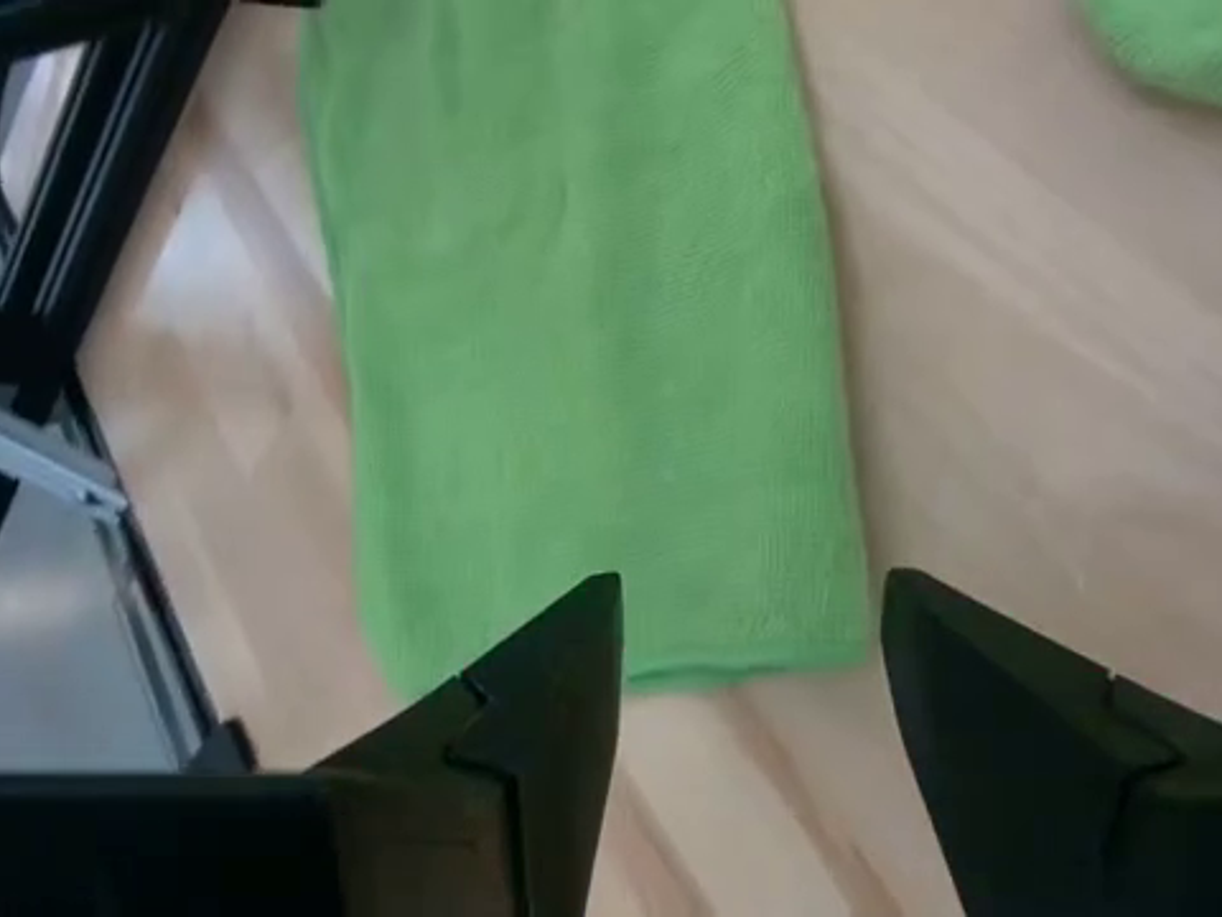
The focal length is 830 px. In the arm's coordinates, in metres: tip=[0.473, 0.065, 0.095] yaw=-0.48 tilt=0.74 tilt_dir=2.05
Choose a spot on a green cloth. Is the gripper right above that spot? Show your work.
Green cloth: at (561, 156)
Going straight down, the gripper lands at: (974, 560)
Gap right in the image ≈ -0.127 m
Gap up in the image ≈ 0.123 m
Image right, in the arm's axes = (cos(yaw), sin(yaw)) = (cos(-0.48), sin(-0.48)) = (0.887, -0.462)
Image up, in the arm's axes = (-sin(yaw), cos(yaw)) = (0.462, 0.887)
Move = gap right × image right + gap up × image up = -0.127 × (0.887, -0.462) + 0.123 × (0.462, 0.887) = (-0.056, 0.168) m
New position = tip + move = (0.473, 0.065) + (-0.056, 0.168) = (0.417, 0.233) m
Length of the move = √((-0.056)² + 0.168²) = 0.177 m
Lined up (within 0.02 m)? 0.177 ≥ 0.02, so no
